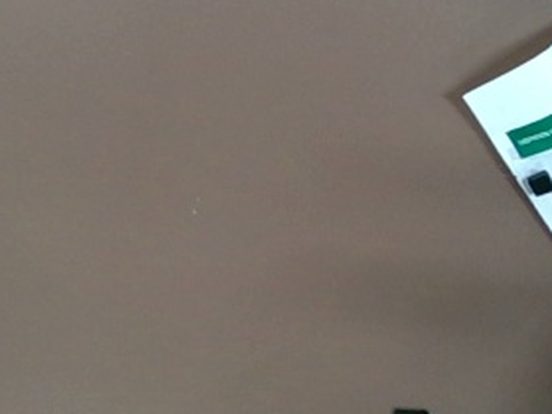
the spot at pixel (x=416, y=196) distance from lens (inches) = 22.2
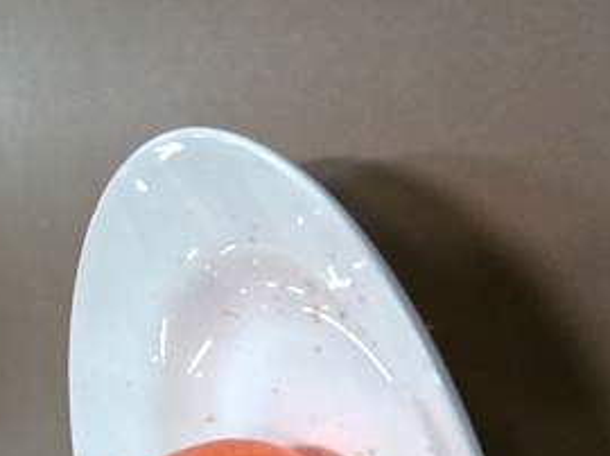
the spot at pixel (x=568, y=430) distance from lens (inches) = 6.9
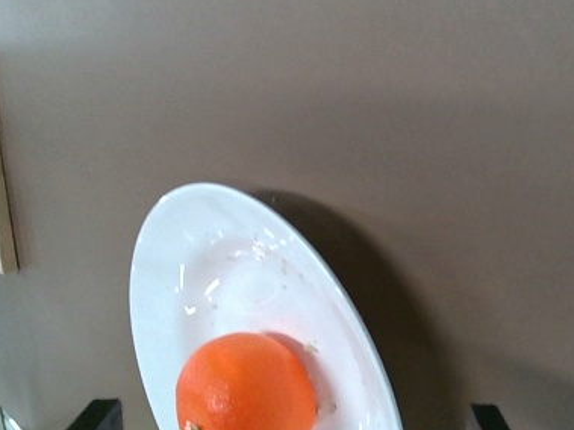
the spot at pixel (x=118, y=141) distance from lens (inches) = 17.0
